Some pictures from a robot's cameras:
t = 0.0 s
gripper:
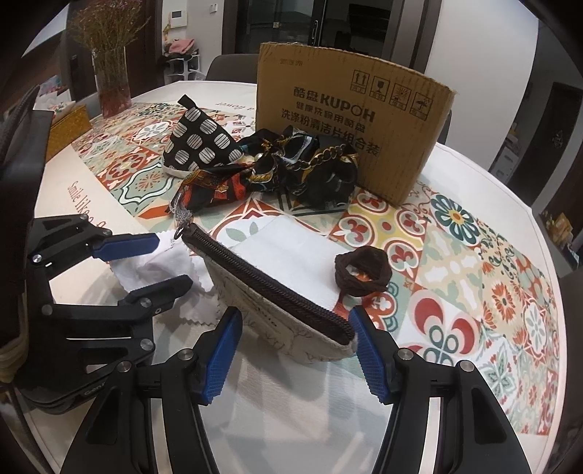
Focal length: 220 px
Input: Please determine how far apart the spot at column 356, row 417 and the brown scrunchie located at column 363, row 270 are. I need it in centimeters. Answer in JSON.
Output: {"result_cm": 11.5}
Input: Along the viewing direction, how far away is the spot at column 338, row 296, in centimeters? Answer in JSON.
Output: {"result_cm": 16.5}
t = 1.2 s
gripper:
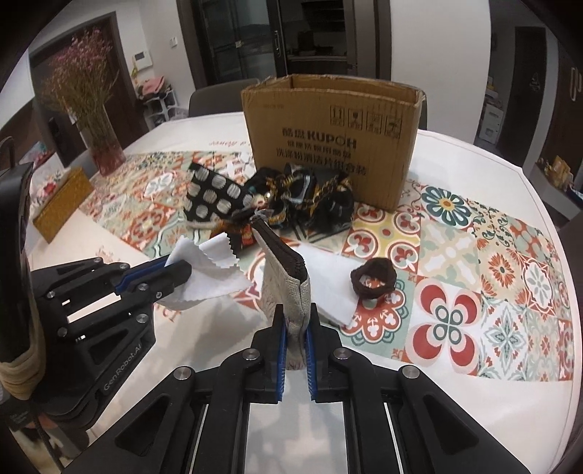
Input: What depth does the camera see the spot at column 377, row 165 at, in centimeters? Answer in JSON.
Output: {"result_cm": 23.8}
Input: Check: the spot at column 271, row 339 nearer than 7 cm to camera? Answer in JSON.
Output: {"result": false}
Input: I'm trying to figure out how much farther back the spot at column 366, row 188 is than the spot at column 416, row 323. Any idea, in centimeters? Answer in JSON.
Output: {"result_cm": 8.2}
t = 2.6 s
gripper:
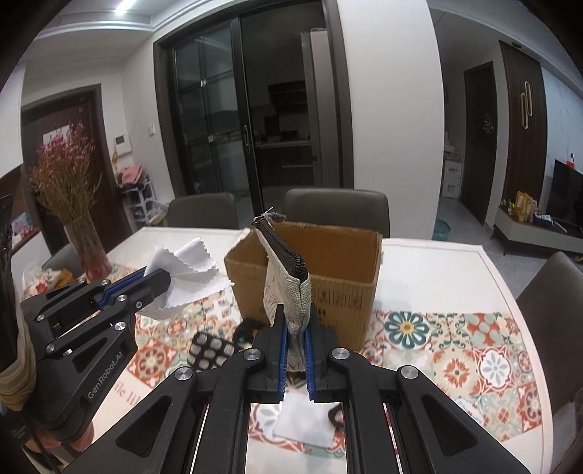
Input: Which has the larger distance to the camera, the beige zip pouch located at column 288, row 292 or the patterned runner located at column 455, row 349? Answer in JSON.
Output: {"result": "patterned runner"}
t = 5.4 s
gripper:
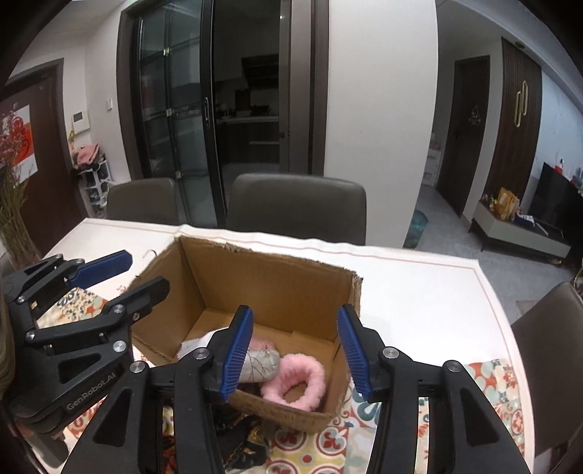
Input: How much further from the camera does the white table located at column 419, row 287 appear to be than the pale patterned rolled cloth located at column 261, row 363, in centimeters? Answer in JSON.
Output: {"result_cm": 20.1}
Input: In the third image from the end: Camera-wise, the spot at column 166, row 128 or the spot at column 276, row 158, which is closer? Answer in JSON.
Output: {"result": "spot at column 276, row 158"}
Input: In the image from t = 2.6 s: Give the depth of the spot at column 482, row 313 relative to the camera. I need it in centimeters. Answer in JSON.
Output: {"result_cm": 34.6}
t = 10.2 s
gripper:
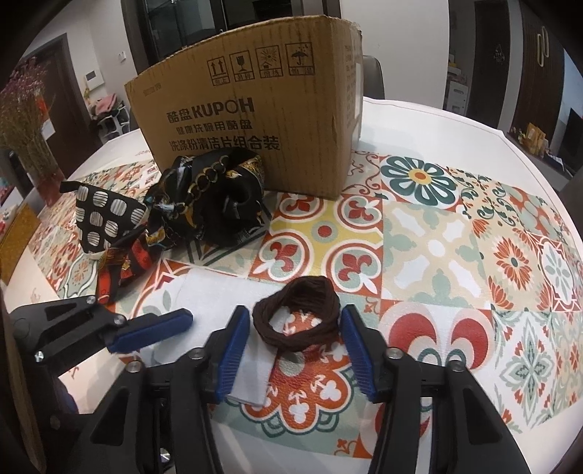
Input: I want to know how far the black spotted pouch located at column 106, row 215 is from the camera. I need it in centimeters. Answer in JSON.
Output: {"result_cm": 16.8}
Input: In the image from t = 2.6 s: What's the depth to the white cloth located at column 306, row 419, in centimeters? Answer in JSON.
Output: {"result_cm": 25.2}
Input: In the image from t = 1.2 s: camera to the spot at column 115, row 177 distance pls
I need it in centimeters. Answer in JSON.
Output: {"result_cm": 51.7}
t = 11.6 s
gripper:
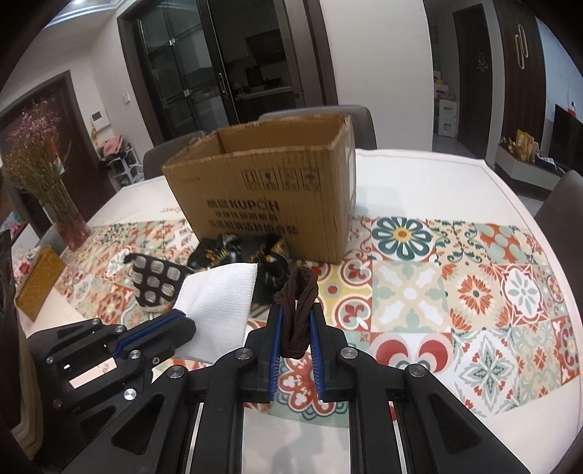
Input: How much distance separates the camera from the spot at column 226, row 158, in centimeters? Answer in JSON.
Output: {"result_cm": 20.7}
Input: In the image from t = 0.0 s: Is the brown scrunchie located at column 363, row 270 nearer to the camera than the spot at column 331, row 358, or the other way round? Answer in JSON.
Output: {"result": "spot at column 331, row 358"}
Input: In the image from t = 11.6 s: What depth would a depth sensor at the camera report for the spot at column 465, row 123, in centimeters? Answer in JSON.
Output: {"result_cm": 206.7}
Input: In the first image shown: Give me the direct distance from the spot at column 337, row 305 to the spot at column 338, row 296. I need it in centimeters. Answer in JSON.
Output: {"result_cm": 0.7}
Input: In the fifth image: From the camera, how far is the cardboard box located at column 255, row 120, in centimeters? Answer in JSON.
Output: {"result_cm": 14.9}
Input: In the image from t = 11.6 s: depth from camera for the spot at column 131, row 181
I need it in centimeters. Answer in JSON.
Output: {"result_cm": 162.3}
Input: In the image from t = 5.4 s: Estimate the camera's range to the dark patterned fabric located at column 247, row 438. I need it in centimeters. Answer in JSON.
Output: {"result_cm": 16.7}
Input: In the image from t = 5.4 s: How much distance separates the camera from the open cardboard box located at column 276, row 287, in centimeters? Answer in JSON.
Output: {"result_cm": 26.9}
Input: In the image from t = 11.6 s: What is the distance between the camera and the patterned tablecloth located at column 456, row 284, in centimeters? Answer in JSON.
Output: {"result_cm": 22.0}
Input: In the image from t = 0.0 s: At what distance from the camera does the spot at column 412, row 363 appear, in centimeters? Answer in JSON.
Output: {"result_cm": 6.8}
